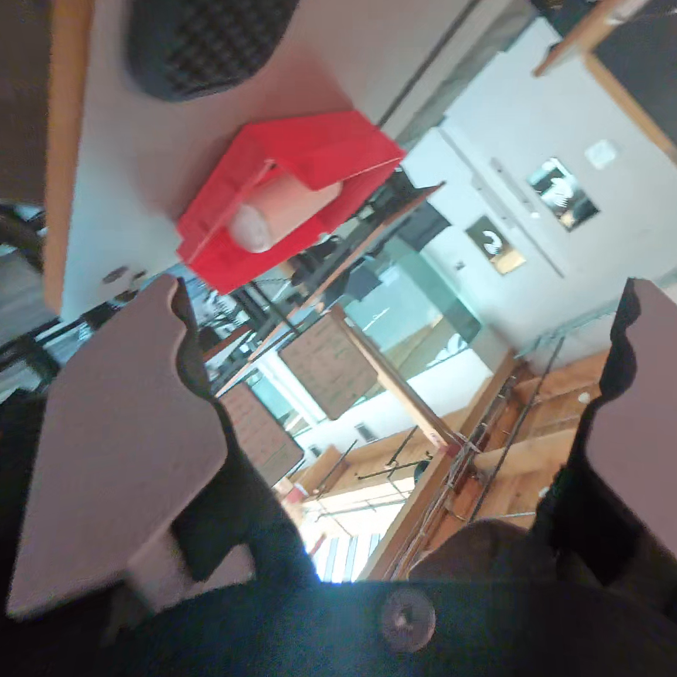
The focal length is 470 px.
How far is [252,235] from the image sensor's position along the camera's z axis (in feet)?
1.971

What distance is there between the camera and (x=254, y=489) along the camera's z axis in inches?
3.21

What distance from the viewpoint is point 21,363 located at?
2.653 m

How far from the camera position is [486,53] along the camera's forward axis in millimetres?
4002

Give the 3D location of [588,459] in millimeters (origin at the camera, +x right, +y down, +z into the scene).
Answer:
(38, 18, 68)

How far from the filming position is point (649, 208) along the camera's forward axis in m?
4.259

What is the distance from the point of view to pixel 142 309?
0.364 ft

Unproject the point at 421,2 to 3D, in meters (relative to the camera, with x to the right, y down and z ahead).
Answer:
(0.101, -0.402, 0.517)

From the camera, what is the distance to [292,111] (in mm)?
548

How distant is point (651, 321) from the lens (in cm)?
9.3

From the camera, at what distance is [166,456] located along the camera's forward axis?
0.078m

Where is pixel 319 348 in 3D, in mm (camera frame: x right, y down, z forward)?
(-47, 23, 1757)

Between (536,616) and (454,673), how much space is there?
10 millimetres
